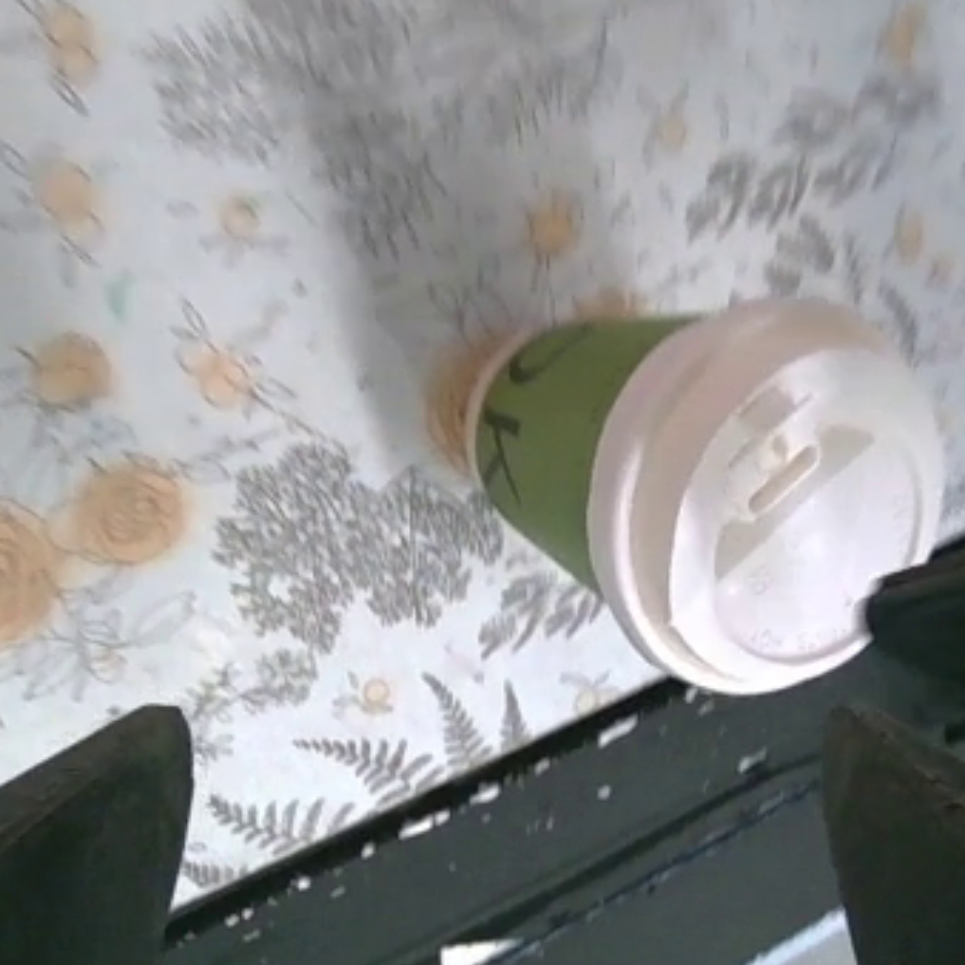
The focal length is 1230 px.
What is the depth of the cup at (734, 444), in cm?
26.4
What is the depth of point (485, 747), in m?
0.389
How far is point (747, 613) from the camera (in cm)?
26.8
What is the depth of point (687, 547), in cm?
25.3
